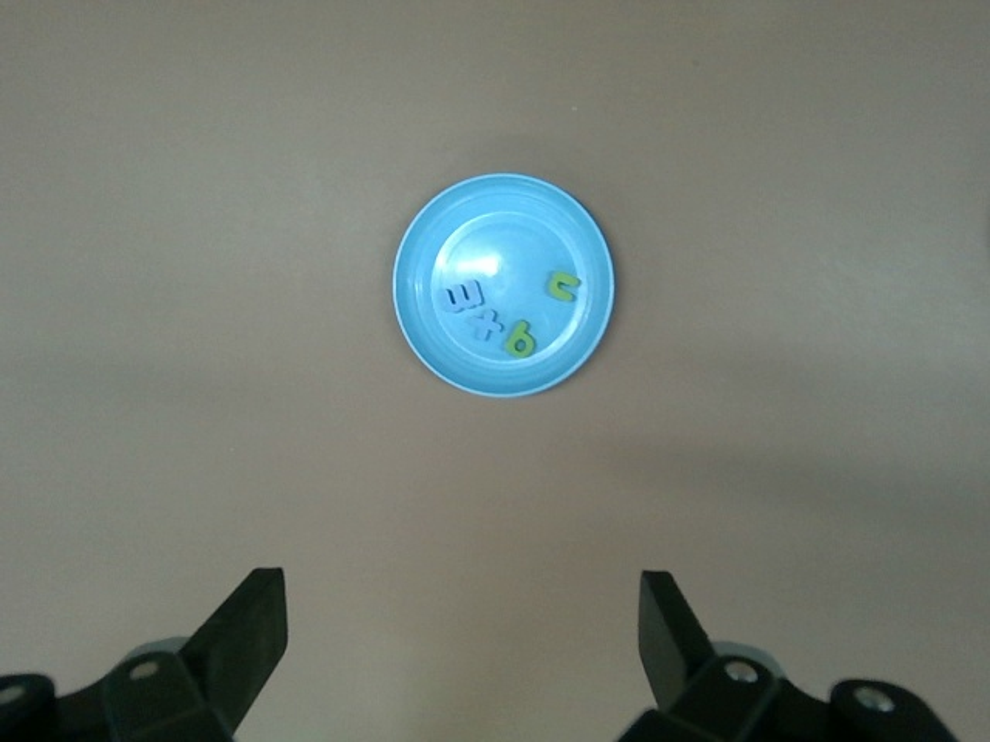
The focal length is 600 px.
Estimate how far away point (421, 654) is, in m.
0.625
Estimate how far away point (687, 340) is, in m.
0.555
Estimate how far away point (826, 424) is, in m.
0.553
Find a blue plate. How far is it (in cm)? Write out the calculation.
Position in the image: (503, 282)
Opposite edges: (503, 173), (503, 396)
Apparent span = 396 - 173 = 223 px
Physical span ≈ 20.0 cm
Distance = focal length × physical span / apparent span = 600 × 20.0 / 223 = 53.8 cm
